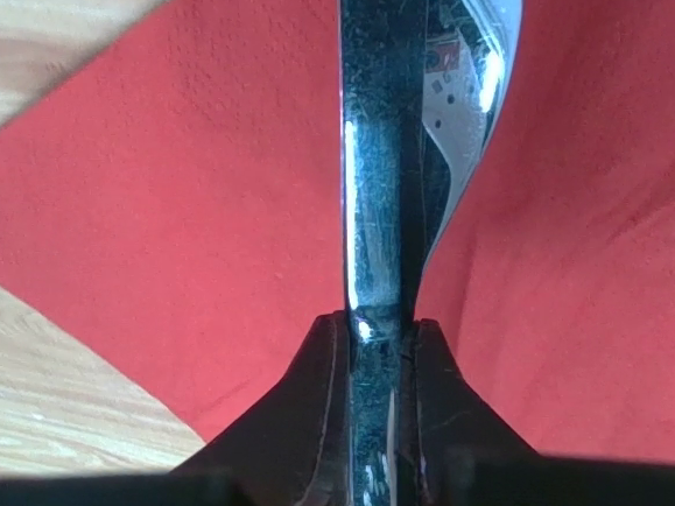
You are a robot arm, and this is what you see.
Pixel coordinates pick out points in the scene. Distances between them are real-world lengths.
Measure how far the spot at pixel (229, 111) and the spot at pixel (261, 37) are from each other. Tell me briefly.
Around 2.0cm, point to point.
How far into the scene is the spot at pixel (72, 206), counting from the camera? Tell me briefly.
Roughly 19.2cm from the viewpoint.
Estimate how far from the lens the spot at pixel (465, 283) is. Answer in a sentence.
It's about 17.5cm away.
